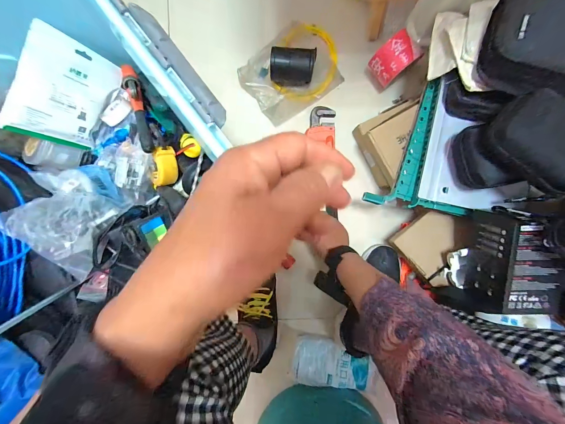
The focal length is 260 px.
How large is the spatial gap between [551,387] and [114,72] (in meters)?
0.69

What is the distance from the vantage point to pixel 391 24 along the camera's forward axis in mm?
578

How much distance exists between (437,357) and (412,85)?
571 millimetres

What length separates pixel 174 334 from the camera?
113 millimetres

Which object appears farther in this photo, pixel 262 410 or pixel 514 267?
pixel 262 410

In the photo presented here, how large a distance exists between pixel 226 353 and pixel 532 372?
0.29 m

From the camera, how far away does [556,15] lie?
1.187 feet

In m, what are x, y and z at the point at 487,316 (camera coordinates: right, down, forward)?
(0.359, 0.182, 0.456)

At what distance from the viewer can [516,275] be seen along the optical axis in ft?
1.25

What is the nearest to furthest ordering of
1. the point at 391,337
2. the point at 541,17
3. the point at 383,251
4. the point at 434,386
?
the point at 434,386
the point at 391,337
the point at 541,17
the point at 383,251

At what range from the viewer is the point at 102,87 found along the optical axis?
45.0cm

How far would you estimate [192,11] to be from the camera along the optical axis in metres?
0.72

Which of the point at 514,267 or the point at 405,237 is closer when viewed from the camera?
the point at 514,267

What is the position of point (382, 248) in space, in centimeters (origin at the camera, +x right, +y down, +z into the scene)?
(21.9, 8.1, 57.0)

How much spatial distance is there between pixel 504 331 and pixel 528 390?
0.09 m

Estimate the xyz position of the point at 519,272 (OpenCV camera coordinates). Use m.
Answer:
(0.343, 0.087, 0.377)

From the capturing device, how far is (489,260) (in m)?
0.41

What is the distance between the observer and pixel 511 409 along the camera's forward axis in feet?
0.60

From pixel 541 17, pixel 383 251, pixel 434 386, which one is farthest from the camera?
pixel 383 251

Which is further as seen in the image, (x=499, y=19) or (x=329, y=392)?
(x=329, y=392)

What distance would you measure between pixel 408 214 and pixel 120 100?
2.059 feet

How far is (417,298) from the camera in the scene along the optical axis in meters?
0.30

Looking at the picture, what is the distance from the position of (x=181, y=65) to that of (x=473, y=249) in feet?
1.71
